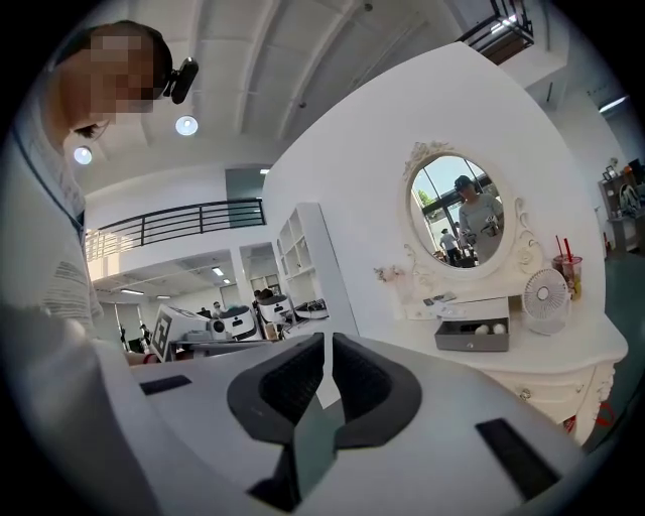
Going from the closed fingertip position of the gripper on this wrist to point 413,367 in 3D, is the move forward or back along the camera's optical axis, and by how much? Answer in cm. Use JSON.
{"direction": "back", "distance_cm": 4.8}

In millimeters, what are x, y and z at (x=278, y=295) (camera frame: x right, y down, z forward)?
(-901, 709, 2844)

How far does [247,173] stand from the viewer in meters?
4.338

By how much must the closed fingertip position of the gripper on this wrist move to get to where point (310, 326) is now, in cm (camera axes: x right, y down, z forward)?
(-12.3, 56.1, 122.5)

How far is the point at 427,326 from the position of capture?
0.614 m

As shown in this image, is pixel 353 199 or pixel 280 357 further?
pixel 353 199

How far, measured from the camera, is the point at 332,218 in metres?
1.464

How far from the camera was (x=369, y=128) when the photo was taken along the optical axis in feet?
2.804

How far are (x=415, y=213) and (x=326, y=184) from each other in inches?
38.44

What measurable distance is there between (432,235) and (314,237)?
40.28 inches

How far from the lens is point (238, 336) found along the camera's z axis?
2.110 metres

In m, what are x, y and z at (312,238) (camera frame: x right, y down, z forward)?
(-0.118, -0.204, 1.463)

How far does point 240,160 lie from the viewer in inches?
160.96

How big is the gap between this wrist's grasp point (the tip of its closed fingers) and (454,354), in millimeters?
556

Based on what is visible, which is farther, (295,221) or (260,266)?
(260,266)

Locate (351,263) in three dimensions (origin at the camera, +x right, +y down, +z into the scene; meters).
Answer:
(0.234, 0.038, 1.348)

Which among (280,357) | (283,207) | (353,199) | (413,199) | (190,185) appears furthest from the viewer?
(190,185)

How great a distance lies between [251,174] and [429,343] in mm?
5759

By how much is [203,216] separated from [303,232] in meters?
3.787

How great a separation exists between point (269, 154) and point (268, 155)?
0.205ft

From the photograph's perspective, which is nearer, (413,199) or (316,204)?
(413,199)

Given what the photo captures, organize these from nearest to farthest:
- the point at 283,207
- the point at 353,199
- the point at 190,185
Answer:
the point at 353,199
the point at 283,207
the point at 190,185

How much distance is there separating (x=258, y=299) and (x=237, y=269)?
1.031m

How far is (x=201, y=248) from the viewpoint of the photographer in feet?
10.236

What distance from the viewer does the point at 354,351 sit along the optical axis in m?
0.081

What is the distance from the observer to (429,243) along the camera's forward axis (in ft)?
2.418

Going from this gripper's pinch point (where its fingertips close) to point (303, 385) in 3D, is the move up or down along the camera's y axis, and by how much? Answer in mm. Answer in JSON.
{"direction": "down", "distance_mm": 23}
